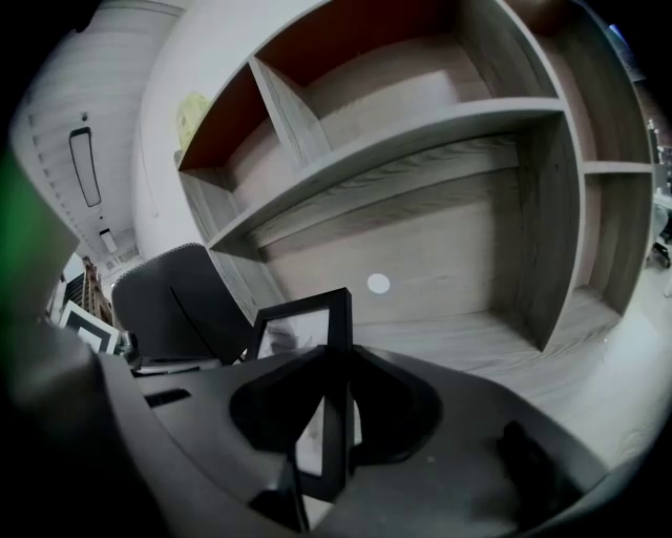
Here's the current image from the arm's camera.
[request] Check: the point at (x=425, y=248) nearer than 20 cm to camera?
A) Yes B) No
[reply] B) No
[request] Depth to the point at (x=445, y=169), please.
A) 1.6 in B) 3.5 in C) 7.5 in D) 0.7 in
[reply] C) 7.5 in
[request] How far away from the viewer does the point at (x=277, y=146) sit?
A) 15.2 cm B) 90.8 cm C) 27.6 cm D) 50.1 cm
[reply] C) 27.6 cm
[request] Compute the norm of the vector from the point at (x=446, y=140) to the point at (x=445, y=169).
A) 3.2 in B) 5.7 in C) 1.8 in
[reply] C) 1.8 in
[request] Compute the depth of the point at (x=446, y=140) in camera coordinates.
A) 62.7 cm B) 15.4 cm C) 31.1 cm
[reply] B) 15.4 cm
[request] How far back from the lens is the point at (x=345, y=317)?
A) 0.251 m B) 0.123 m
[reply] B) 0.123 m
